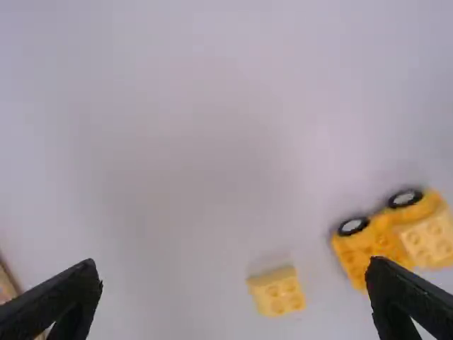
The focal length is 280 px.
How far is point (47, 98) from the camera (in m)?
0.270
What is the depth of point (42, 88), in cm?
26.9
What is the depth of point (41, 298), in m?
0.067
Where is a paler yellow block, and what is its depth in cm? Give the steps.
Pixel: (276, 290)
Edge pixels: (254, 300), (299, 286)
Span in pixels = sqrt((299 - 254)^2 + (300 - 286)^2) = 47 px
Actual span: about 4.4 cm
Distance from the camera = focal length * actual span / span in pixels = 280 * 4.4 / 47 = 26.2 cm
